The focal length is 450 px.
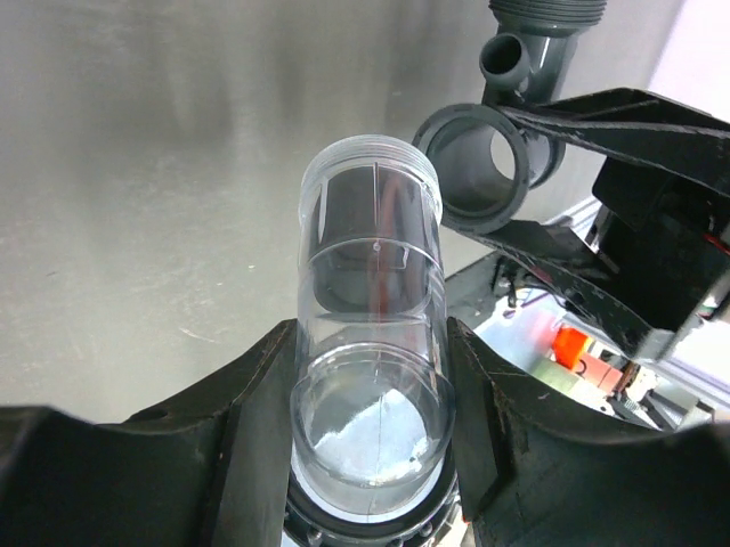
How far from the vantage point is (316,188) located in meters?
0.161

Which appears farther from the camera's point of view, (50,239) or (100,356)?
(100,356)

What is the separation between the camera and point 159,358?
248 mm

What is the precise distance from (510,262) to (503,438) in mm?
497

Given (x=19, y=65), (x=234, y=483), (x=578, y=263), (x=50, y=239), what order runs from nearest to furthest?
(x=234, y=483) < (x=19, y=65) < (x=50, y=239) < (x=578, y=263)

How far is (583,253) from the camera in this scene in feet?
0.833

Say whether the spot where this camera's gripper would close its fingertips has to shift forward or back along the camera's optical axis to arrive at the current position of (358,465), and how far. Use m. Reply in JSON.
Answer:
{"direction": "back", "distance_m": 0.041}

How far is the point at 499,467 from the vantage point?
0.079 metres

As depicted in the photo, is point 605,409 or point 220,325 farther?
point 605,409

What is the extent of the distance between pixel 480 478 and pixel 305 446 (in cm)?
4.3

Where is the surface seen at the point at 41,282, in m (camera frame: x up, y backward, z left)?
(-0.003, -0.186, 0.139)

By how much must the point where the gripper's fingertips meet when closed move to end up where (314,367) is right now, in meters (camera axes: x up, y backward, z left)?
(-0.005, 0.033, 0.016)

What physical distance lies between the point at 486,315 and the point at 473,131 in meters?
0.361

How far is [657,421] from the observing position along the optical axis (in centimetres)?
129.8

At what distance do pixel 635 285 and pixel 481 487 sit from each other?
6.99 inches

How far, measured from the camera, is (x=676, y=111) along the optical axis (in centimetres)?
19.6

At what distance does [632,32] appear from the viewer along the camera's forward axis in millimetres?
509

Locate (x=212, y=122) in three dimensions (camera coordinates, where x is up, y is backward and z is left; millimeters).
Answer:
(71, -207, 74)

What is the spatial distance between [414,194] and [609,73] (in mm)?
497

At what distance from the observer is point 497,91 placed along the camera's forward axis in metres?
0.231

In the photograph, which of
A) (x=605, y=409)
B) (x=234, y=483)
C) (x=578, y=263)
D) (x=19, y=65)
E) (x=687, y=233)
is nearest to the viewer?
(x=234, y=483)

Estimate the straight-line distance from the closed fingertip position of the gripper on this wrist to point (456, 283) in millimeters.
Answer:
345

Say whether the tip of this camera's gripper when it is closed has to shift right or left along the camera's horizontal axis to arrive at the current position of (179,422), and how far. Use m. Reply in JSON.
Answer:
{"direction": "left", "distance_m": 0.031}

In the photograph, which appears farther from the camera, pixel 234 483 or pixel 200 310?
pixel 200 310

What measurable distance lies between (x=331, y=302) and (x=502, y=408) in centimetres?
6.1

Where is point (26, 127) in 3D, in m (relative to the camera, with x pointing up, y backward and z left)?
(0.053, -0.158, 0.124)

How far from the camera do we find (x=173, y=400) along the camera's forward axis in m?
0.084
